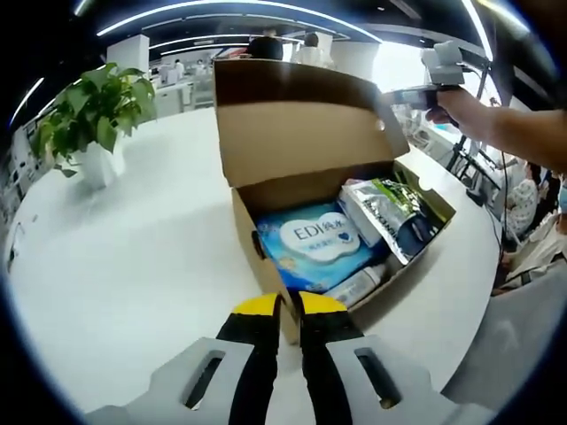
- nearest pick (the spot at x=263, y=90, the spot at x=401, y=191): the spot at x=263, y=90
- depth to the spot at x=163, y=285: 180 millimeters
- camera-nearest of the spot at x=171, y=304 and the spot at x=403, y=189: the spot at x=171, y=304
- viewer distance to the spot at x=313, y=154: 232 millimeters
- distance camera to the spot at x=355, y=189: 230 millimeters
